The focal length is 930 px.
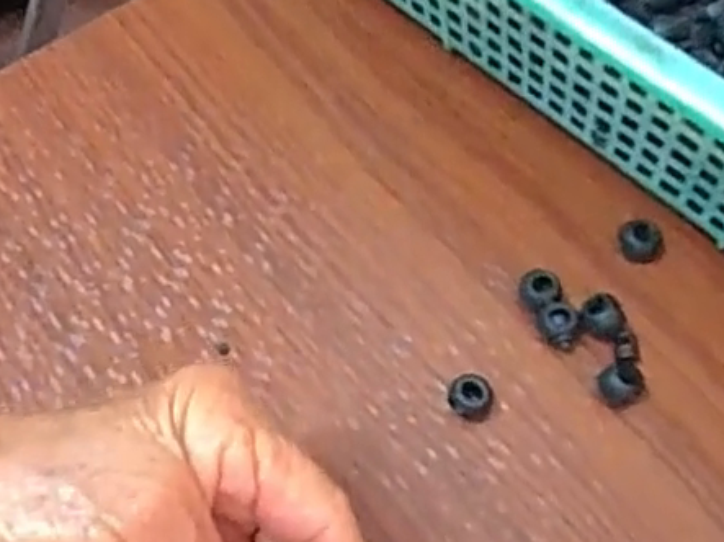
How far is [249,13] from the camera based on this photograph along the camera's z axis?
419 mm

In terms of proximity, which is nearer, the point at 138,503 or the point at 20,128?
the point at 138,503

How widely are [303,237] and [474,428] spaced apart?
0.100 metres

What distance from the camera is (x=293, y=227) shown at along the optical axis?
36.9cm

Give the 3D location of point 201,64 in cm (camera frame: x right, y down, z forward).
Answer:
(-7.1, -9.1, 41.0)

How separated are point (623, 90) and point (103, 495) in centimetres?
21.8

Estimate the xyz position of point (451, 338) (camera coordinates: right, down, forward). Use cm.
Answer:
(3.3, 2.5, 34.8)

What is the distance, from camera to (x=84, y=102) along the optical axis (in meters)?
0.399

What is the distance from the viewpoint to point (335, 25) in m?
0.418

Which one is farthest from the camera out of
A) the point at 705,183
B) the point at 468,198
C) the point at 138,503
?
the point at 468,198

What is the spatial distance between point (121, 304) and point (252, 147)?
86 millimetres

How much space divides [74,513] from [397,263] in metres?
0.180

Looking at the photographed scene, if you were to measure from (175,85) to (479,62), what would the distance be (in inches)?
5.15

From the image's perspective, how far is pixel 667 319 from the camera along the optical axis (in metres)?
0.350

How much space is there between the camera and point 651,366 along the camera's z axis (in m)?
0.342

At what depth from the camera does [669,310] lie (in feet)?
1.152

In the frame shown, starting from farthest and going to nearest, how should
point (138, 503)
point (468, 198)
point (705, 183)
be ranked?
point (468, 198)
point (705, 183)
point (138, 503)

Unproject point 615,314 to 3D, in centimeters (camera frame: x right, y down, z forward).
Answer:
(9.0, 1.5, 33.5)

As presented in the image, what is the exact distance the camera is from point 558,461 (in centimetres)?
33.0

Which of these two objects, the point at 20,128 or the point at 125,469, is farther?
the point at 20,128

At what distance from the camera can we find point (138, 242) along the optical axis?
366 millimetres

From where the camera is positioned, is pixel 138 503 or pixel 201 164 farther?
pixel 201 164

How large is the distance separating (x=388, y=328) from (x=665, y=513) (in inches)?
4.57
